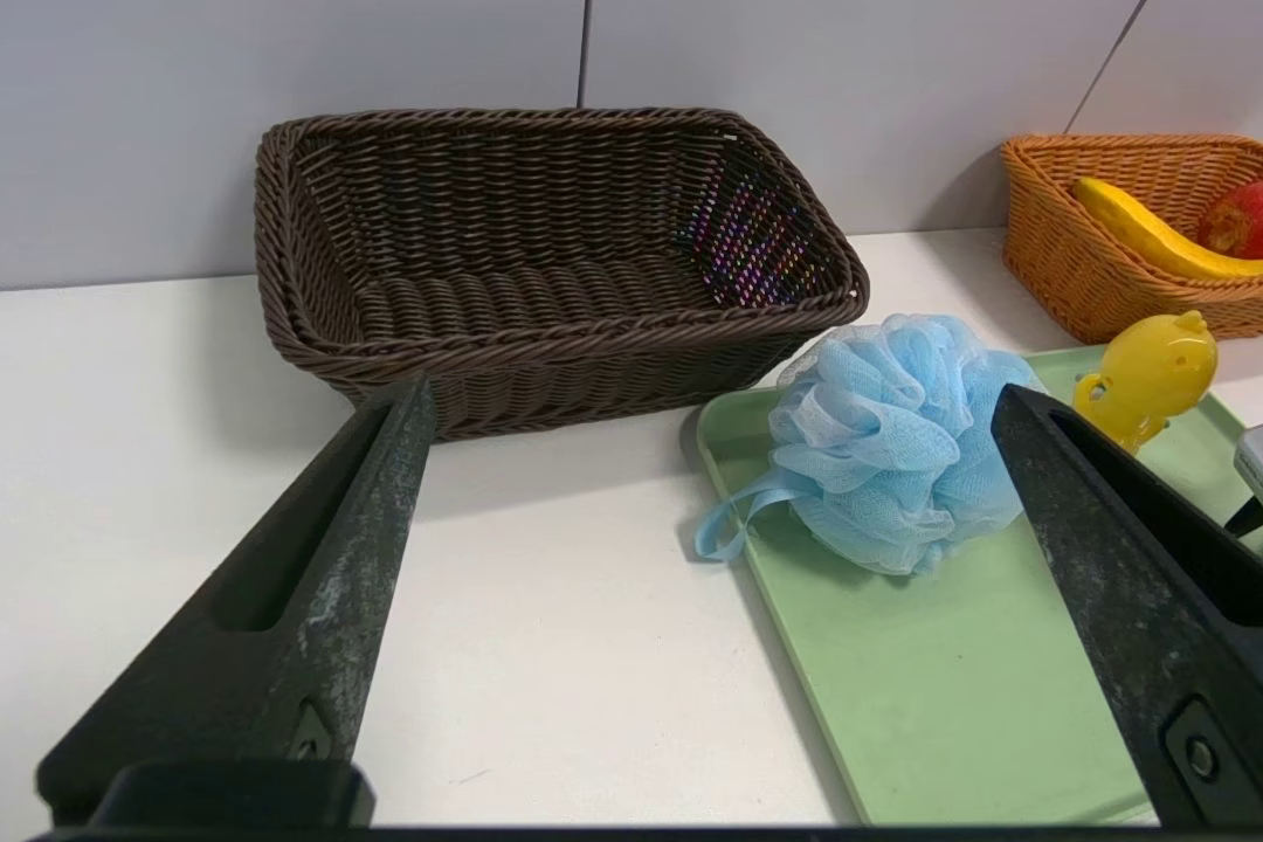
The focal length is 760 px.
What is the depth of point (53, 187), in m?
0.403
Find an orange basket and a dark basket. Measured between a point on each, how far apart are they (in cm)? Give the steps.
Orange basket: pixel (1099, 288), depth ≈ 51.7 cm
Dark basket: pixel (589, 261), depth ≈ 51.4 cm
Gap across the image ≈ 35.2 cm
Depth gap = 51.7 - 51.4 = 0.3 cm
Distance = √(gap across the image² + depth gap²) = √(35.2² + 0.3²) = 35.2 cm
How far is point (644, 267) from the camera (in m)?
0.520
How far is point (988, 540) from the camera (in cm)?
41.9
